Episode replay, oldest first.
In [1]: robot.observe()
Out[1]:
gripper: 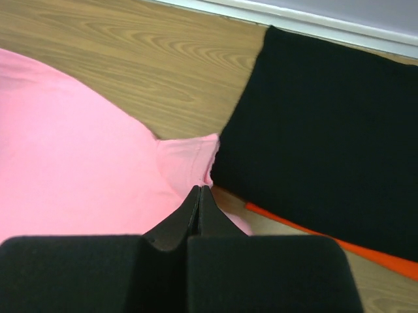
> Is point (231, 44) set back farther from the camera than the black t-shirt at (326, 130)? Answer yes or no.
yes
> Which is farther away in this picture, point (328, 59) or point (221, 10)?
point (221, 10)
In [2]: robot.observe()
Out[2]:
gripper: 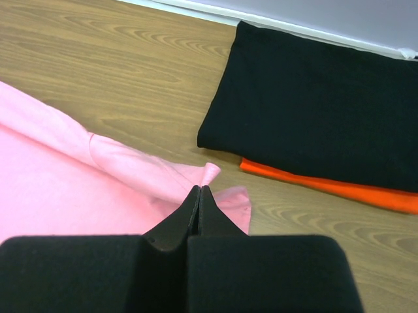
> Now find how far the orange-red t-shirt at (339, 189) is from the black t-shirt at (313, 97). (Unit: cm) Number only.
12.4
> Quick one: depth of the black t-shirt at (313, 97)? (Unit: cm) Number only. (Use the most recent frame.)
34.4
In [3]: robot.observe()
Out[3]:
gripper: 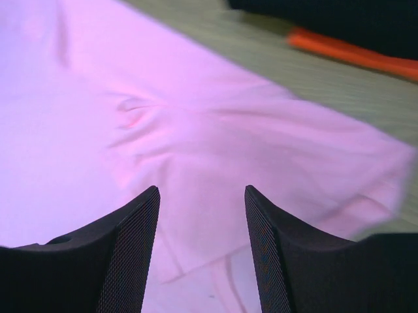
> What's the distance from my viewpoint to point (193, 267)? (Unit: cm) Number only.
25.1
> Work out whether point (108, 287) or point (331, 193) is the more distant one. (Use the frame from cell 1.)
point (331, 193)
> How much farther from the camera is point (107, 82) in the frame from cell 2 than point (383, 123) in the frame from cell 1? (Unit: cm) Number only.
11.3
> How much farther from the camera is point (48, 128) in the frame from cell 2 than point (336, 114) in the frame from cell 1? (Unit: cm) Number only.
5.6
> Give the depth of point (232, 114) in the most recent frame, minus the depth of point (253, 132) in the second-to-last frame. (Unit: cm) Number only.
-8.6
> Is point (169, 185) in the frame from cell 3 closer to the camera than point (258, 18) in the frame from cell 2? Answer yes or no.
yes
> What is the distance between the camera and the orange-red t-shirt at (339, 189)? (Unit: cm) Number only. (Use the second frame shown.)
32.2
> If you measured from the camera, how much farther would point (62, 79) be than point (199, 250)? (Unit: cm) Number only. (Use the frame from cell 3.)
4.5
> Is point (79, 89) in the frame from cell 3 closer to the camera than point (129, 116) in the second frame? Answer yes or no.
yes
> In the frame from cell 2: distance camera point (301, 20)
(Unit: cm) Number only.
44.4
